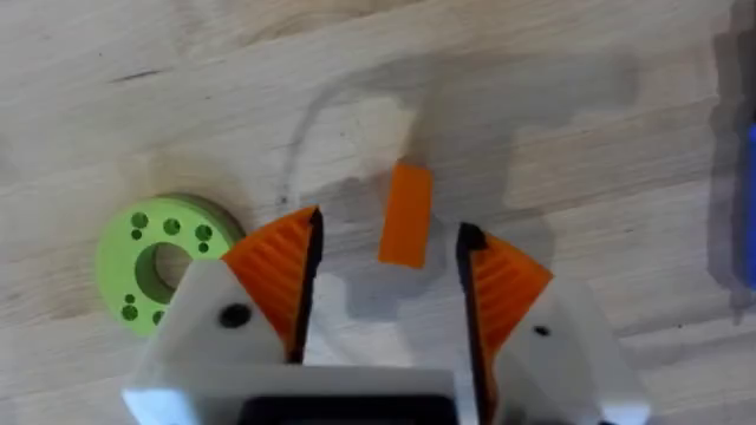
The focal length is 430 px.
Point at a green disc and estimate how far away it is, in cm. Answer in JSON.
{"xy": [177, 220], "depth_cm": 25.0}
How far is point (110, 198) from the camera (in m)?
0.270
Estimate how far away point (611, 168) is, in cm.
25.5
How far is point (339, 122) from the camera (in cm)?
25.8
